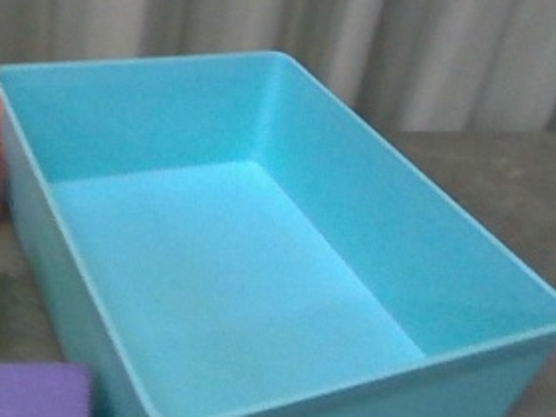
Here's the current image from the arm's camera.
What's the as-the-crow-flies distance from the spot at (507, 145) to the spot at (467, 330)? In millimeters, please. About 364 millimeters.
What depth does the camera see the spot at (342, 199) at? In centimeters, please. Estimated at 57.2 centimeters.
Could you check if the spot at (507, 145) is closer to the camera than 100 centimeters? yes
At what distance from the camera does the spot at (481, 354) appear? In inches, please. Its depth is about 15.0 inches.
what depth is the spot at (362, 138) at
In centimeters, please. The depth is 54.7 centimeters.
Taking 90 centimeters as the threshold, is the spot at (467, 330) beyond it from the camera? no
